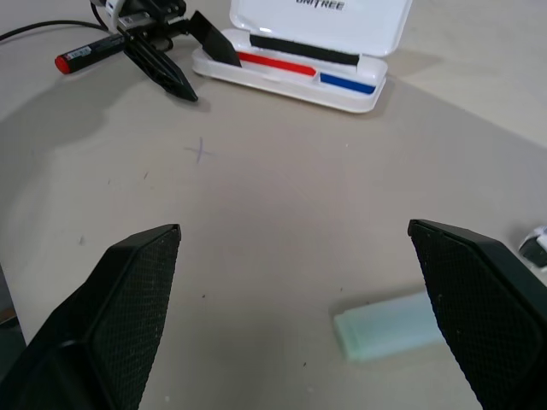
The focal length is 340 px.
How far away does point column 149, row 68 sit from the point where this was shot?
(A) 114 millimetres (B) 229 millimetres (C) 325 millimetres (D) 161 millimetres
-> (C)
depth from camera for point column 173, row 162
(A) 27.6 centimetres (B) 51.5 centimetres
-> (A)
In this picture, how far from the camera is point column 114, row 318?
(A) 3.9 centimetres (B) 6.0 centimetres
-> (B)
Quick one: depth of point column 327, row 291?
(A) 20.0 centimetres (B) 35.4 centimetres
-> (A)
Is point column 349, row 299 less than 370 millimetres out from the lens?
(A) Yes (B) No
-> (A)
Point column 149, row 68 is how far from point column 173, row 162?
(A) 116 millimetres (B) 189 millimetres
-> (A)
